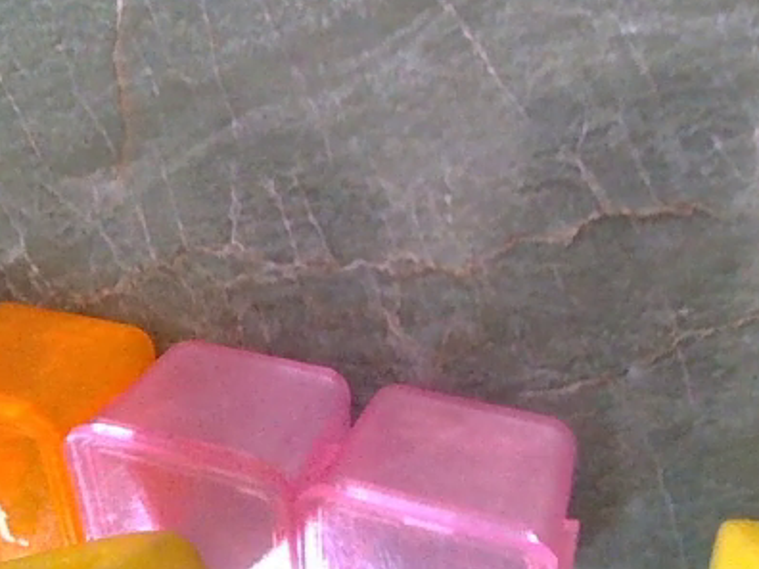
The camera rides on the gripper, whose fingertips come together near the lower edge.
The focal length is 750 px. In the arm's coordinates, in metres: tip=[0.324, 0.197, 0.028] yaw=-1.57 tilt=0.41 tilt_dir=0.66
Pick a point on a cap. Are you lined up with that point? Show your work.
Cap: at (437, 535)
Where the gripper would land: (445, 557)
Offset right in the picture ≈ 0.003 m
Offset up in the picture ≈ 0.010 m
Picture right, in the arm's axes = (cos(yaw), sin(yaw)) = (cos(-1.57), sin(-1.57)) = (0.001, -1.000)
Picture up, in the arm's axes = (-sin(yaw), cos(yaw)) = (1.000, 0.001)
Move = offset right · picture right + offset up · picture up = 0.003 · (0.001, -1.000) + 0.010 · (1.000, 0.001) = (0.010, -0.003) m
Goal = tip + move = (0.324, 0.197) + (0.010, -0.003) = (0.334, 0.194) m
Distance to move = √(0.010² + (-0.003)²) = 0.010 m
Lined up (within 0.02 m)? 0.010 < 0.02, so yes
